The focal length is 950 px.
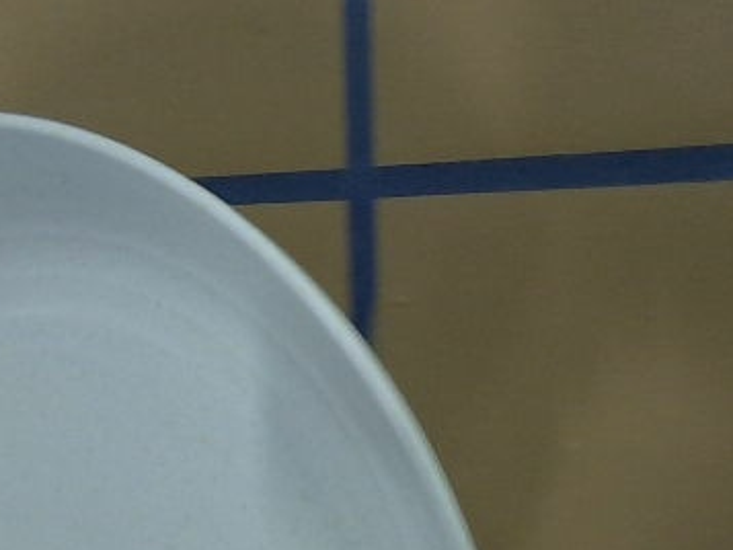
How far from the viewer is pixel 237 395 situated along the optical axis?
190mm

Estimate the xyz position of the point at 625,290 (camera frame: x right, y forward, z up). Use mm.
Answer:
(76, 273, -4)

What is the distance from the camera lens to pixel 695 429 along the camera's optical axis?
26.5 cm

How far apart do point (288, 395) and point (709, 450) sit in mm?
138

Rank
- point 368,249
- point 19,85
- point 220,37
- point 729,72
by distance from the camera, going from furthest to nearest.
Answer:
point 19,85 → point 220,37 → point 368,249 → point 729,72

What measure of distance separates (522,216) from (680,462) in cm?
8.5

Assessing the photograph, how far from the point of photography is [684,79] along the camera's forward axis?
0.872ft

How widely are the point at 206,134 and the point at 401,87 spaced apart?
2.90 inches

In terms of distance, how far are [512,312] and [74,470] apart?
5.38 inches

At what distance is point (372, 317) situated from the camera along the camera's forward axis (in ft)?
1.00

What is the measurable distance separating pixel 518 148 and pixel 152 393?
0.14 meters

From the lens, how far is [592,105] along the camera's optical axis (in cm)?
27.6

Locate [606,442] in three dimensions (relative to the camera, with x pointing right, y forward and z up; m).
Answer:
(0.071, 0.275, -0.049)

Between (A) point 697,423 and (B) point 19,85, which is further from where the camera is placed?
(B) point 19,85

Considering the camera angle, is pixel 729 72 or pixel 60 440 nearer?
pixel 60 440

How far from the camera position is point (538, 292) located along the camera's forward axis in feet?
0.93

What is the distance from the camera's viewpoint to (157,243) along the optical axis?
195 millimetres

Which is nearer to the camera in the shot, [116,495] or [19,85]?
[116,495]

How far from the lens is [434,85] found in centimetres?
29.6

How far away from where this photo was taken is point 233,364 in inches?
7.49

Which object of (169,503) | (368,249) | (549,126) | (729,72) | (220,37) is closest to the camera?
(169,503)

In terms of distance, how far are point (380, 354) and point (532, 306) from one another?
5.3 cm

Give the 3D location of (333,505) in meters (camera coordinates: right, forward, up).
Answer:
(-0.006, 0.185, -0.045)
